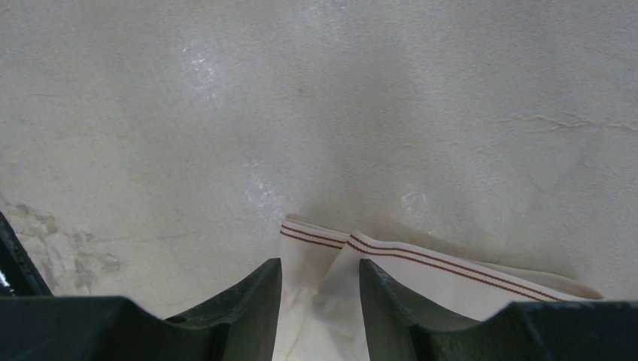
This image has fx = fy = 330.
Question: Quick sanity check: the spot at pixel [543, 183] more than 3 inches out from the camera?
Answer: yes

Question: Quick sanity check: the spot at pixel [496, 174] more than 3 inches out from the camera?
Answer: yes

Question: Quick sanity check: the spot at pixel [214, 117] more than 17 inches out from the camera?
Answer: no

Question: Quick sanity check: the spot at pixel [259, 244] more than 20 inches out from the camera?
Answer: no

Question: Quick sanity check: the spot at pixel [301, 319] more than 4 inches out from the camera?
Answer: yes

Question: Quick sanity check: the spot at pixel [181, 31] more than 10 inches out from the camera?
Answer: no

